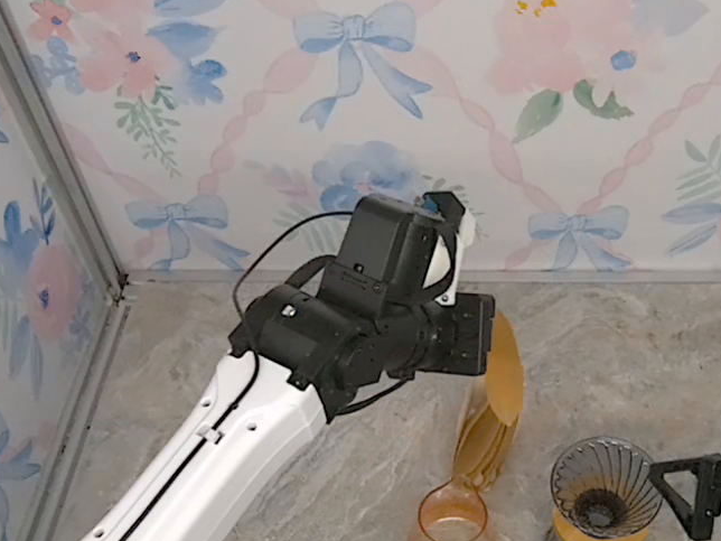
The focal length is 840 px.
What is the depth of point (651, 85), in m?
1.058
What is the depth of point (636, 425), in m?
1.088
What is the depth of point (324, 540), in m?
0.972
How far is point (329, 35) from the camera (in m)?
0.999
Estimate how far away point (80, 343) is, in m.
1.205
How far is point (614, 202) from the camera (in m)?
1.193
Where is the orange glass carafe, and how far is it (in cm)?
(453, 539), 97.8 cm
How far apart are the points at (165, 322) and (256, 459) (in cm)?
78.0
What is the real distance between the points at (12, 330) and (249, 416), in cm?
68.3
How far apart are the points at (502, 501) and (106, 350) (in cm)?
61.1
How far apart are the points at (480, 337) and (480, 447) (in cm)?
35.5
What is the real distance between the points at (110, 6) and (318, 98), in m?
0.254
